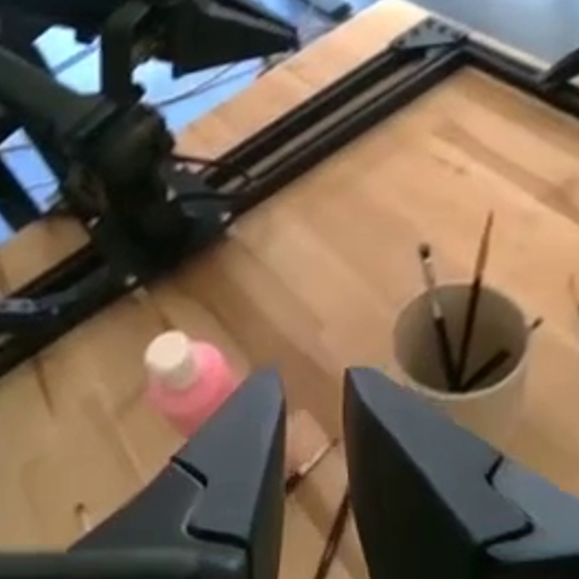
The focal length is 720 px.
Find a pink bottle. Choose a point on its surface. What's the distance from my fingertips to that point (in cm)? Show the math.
Where the fingertips would meet: at (326, 392), depth ≈ 10.9 cm
Pink bottle: at (190, 373), depth ≈ 40.9 cm
Ahead = object depth - fingertip depth = 40.9 - 10.9 = 30.0 cm
Right of the fingertips ≈ -4.9 cm
Down from the fingertips ≈ 4.0 cm
Total distance = √(ahead² + right² + down²) = √(30.0² + (-4.9)² + 4.0²) = 30.7 cm
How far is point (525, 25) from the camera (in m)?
2.105
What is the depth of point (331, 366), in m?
0.561
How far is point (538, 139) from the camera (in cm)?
64.7
